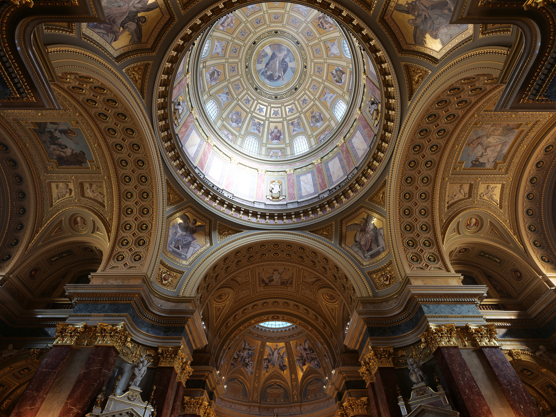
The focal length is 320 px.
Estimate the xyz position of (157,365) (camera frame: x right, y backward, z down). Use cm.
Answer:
(-456, -1182, 596)

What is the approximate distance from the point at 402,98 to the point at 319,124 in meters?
10.1

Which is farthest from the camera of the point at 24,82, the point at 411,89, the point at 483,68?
the point at 411,89

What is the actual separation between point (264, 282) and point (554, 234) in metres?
14.6

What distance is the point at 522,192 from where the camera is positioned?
14.1 m

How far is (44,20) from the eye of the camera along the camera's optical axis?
19.5 ft

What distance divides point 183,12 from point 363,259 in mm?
12831

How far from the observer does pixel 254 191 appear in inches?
777

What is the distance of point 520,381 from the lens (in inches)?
389

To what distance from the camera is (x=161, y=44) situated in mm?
11279

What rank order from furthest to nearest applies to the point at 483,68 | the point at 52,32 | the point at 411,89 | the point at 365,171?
1. the point at 365,171
2. the point at 411,89
3. the point at 483,68
4. the point at 52,32

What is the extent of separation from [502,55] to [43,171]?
56.1ft

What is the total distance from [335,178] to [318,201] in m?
2.18

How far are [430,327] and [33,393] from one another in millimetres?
12918

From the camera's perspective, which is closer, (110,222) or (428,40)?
(428,40)

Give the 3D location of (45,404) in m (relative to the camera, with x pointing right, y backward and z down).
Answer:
(-6.75, -9.01, 5.69)

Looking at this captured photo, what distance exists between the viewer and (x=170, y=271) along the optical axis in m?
14.7

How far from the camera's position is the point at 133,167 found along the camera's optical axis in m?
13.7

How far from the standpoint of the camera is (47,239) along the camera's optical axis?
14.1 metres

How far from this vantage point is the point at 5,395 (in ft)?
41.2

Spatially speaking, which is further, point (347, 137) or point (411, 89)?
point (347, 137)

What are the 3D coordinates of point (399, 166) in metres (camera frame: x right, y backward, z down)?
(5.36, -13.96, -1.83)
